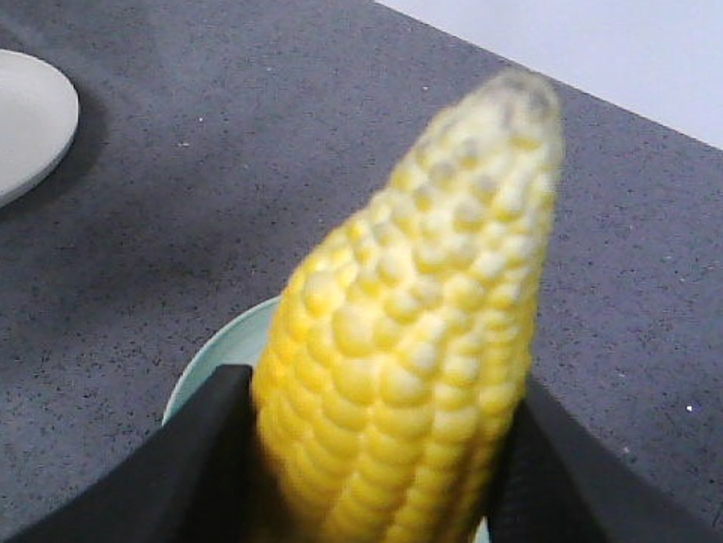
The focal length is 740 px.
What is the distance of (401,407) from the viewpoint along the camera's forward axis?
95 mm

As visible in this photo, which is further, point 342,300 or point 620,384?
point 620,384

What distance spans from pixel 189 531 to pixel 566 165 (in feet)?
1.75

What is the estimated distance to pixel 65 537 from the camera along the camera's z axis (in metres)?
0.07

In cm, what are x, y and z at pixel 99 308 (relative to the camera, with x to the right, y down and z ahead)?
(-16.2, 2.2, 46.8)

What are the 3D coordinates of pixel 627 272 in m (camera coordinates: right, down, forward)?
(0.179, 0.000, 0.499)

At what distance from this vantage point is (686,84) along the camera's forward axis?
56.9cm

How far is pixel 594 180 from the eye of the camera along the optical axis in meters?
0.56

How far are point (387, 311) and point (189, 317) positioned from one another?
38.9 centimetres

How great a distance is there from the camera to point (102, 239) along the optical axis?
1.657 ft

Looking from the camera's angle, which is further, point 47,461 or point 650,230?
point 650,230

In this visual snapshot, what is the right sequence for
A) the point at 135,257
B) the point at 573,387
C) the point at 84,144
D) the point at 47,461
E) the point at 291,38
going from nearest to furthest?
1. the point at 47,461
2. the point at 573,387
3. the point at 135,257
4. the point at 84,144
5. the point at 291,38

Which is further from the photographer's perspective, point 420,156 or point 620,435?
point 620,435

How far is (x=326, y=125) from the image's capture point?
0.59 m

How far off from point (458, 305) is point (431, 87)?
559 millimetres

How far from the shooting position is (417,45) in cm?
66.5

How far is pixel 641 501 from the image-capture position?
3.17 inches

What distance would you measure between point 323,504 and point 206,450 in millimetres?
19

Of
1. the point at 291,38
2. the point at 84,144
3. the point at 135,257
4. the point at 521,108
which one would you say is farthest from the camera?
the point at 291,38

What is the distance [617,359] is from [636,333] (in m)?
0.03

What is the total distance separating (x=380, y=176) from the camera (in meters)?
0.56

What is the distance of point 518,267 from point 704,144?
1.851ft

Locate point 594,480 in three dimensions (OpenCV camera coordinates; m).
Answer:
(0.026, 0.023, 0.084)
